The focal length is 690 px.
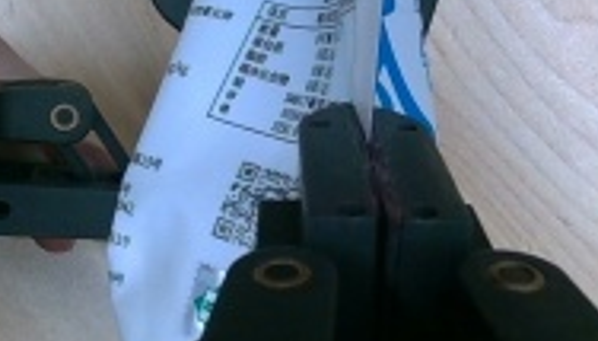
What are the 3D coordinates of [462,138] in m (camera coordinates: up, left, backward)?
(0.012, -0.061, -0.259)

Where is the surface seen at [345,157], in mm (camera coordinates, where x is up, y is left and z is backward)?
(2, -6, -94)

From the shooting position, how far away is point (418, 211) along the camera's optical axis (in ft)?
0.27

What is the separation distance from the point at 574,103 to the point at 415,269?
0.669ft

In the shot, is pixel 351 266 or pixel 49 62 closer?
pixel 351 266

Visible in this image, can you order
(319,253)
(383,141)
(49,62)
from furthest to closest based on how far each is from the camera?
(49,62) > (383,141) > (319,253)

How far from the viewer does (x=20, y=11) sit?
0.822ft

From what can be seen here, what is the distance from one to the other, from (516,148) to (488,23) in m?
0.05

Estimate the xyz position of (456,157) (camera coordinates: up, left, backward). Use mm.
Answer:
(5, -59, -260)

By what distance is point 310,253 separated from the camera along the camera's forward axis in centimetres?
7.7

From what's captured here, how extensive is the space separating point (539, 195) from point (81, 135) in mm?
178

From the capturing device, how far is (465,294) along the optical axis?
73 millimetres

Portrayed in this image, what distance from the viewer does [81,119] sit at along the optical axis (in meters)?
0.15

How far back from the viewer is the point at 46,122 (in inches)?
5.90

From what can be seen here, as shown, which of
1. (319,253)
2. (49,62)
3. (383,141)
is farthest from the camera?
(49,62)

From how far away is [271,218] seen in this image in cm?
9.1

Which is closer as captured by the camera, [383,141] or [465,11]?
[383,141]

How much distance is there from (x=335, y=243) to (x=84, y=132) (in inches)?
3.51

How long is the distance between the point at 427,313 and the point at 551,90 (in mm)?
200

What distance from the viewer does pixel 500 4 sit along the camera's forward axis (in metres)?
0.26

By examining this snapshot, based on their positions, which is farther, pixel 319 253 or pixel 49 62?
pixel 49 62

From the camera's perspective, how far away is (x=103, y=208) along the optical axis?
0.16m

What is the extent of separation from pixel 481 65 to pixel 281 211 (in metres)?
0.18
